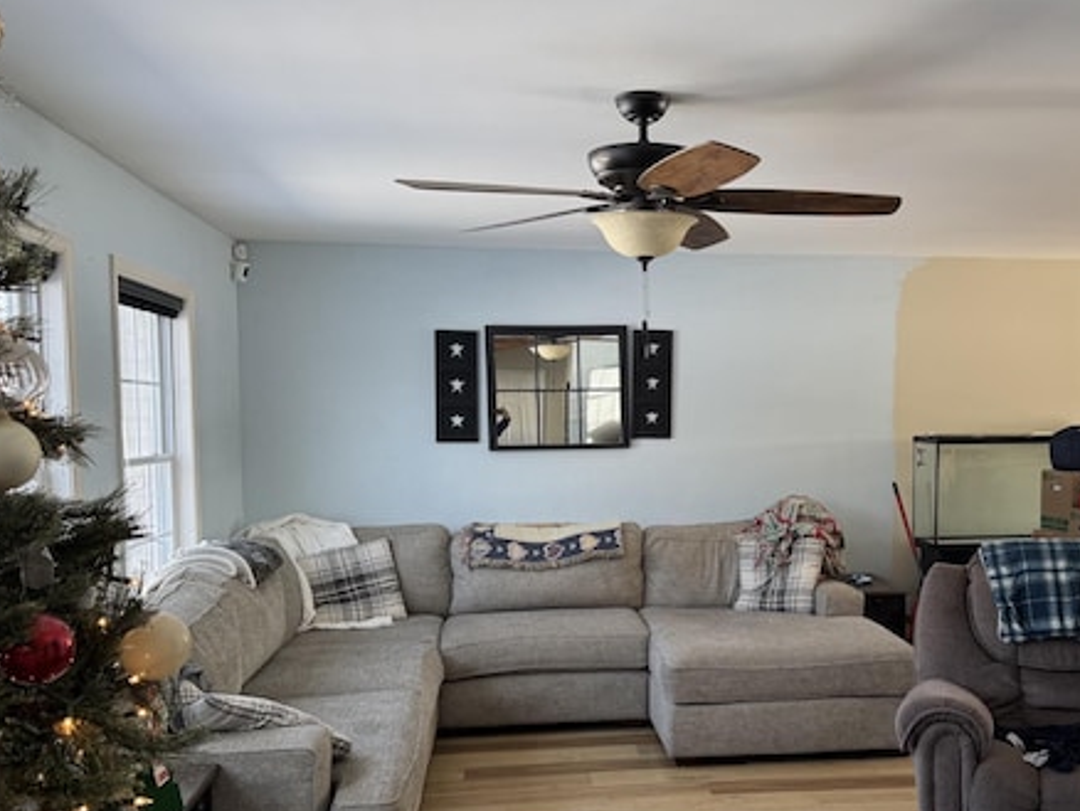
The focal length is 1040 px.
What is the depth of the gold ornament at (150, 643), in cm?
135.7
